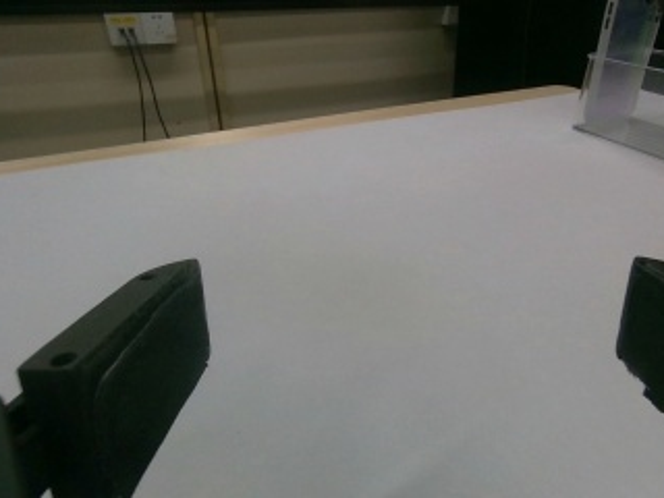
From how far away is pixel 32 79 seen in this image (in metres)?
1.193

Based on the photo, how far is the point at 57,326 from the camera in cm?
22.4

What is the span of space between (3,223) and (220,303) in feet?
0.559

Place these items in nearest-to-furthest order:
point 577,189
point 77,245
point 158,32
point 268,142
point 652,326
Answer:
point 652,326, point 77,245, point 577,189, point 268,142, point 158,32

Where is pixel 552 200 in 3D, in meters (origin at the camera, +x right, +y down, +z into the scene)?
(0.164, -0.036, 0.321)

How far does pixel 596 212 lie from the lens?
305 mm

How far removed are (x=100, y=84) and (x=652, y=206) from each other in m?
1.353

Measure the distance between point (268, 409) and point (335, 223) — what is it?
144mm

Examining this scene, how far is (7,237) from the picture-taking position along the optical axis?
287mm

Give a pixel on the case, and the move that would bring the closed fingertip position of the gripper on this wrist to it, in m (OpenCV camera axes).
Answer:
(625, 50), offset (0.261, -0.196, 0.292)

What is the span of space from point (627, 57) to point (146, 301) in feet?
1.620

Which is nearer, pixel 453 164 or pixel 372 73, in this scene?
pixel 453 164

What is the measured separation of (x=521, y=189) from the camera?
13.16 inches

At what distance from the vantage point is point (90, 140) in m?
1.321

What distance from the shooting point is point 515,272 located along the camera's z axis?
0.250m

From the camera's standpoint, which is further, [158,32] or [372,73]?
[372,73]

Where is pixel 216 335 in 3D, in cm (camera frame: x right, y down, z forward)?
(-5.4, 4.1, 21.7)

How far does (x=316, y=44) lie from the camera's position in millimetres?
1515
